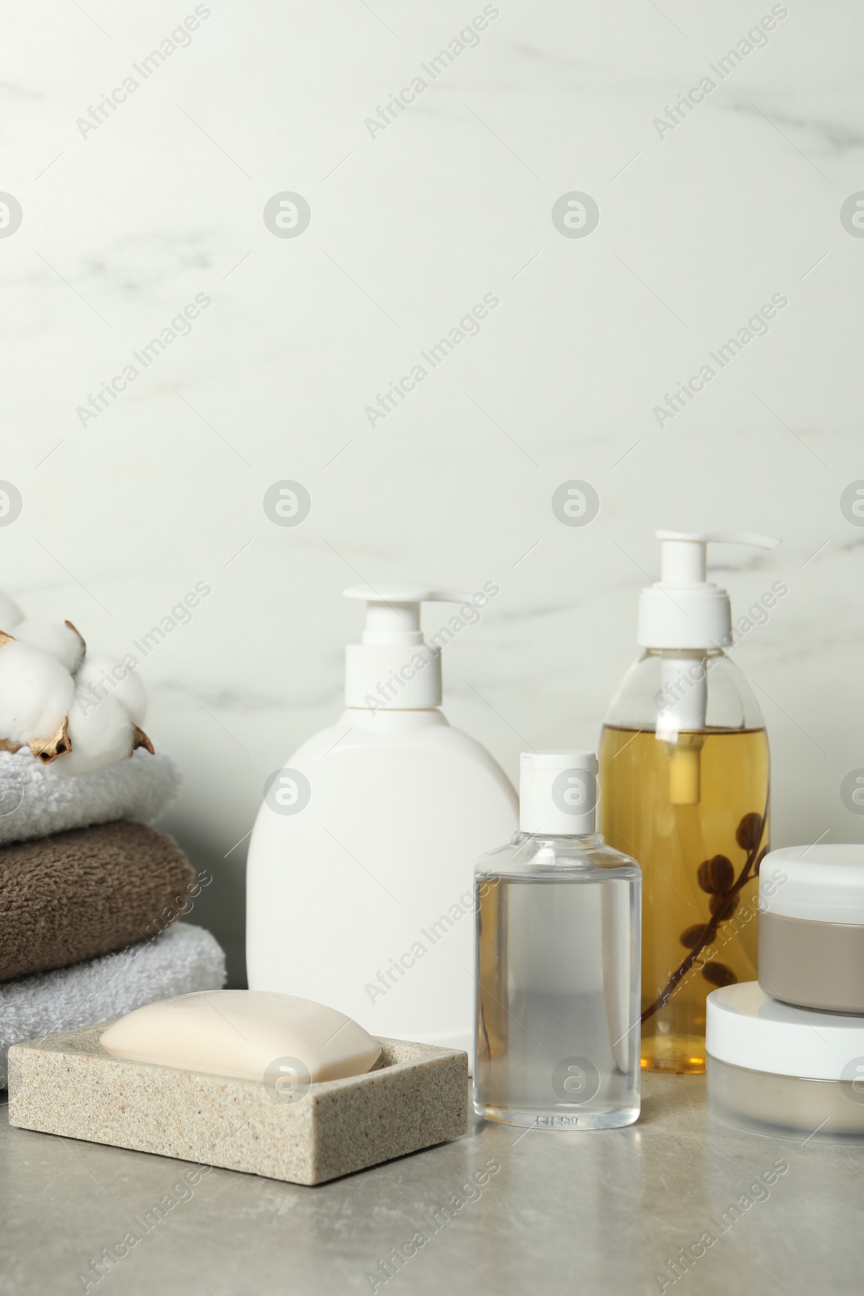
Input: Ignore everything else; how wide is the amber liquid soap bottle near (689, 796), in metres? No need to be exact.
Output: Roughly 0.06 m.
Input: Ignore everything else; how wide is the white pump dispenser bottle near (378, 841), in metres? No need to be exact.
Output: Roughly 0.08 m.
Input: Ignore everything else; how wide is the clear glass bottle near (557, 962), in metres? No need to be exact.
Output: Roughly 0.05 m.
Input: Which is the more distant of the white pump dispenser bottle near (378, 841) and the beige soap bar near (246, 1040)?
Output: That would be the white pump dispenser bottle.
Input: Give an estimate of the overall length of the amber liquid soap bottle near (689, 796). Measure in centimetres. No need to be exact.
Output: It measures roughly 18 cm.
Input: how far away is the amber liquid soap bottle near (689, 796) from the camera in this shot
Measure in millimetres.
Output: Close to 658 mm.
